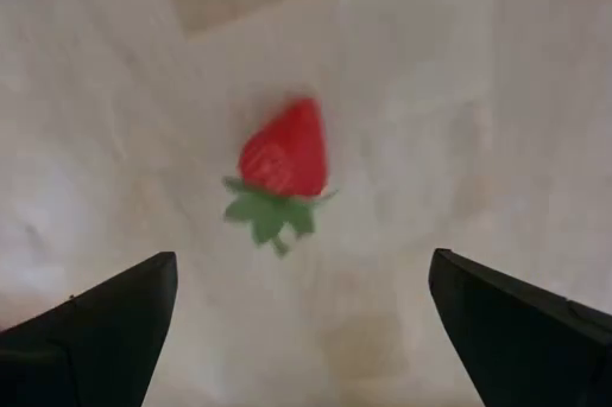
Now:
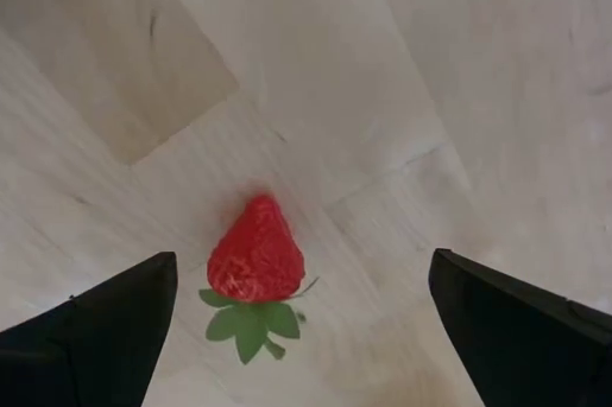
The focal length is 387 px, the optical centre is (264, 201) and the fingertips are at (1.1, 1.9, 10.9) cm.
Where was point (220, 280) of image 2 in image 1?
[254, 165]
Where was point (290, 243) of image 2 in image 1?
[323, 149]
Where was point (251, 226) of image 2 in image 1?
[294, 122]
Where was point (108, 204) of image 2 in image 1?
[158, 68]
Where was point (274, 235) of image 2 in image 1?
[312, 138]
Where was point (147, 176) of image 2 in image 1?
[204, 50]
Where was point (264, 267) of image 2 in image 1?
[298, 163]
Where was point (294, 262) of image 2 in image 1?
[323, 167]
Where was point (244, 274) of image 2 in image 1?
[279, 164]
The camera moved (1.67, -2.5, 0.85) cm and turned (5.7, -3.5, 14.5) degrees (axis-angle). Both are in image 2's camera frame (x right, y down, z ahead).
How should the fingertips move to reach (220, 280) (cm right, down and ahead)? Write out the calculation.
Match in image 1: (254, 165)
Lens distortion: small
Corrected for the turn = (254, 165) rotated by (-5.7, 3.5, -14.5) degrees = (274, 204)
Parallax in y = 204 - 280 = -76 px
Pixels from centre = 204 - 201 = 3 px
Depth = (focal length × move down - pixels from centre × move ahead) / parallax = (387 × (-2.5) - 3 × 0.85) / (-76) = (-967.5 - 2.55) / (-76) = -970.05 / (-76) = 12.8 cm
Right of the camera = (x - centre x) × depth / focal length = (220 - 264) × 12.8 / 387 = -1.5 cm
Down from the camera = (y - centre y) × depth / focal length = (280 - 201) × 12.8 / 387 = 2.6 cm
From the fingertips = (right, down, depth) - fingertips = (-1.5, 2.6, 12.8) - (1.1, 1.9, 10.9) = (-2.6, 0.7, 1.9) cm
Between the fingers? maybe
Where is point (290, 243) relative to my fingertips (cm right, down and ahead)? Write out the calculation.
Match in image 1: (323, 149)
Lens distortion: small
Corrected for the turn = (323, 149) rotated by (-5.7, 3.5, -14.5) degrees = (336, 171)
Parallax in y = 171 - 243 = -72 px
Pixels from centre = 171 - 201 = -30 px
Depth = (focal length × move down - pixels from centre × move ahead) / parallax = (387 × (-2.5) - (-30) × 0.85) / (-72) = (-967.5 - (-25.5)) / (-72) = -942 / (-72) = 13.1 cm
Right of the camera = (x - centre x) × depth / focal length = (290 - 264) × 13.1 / 387 = 0.9 cm
Down from the camera = (y - centre y) × depth / focal length = (243 - 201) × 13.1 / 387 = 1.4 cm
From the fingertips = (right, down, depth) - fingertips = (0.9, 1.4, 13.1) - (1.1, 1.9, 10.9) = (-0.2, -0.5, 2.2) cm
Between the fingers? no
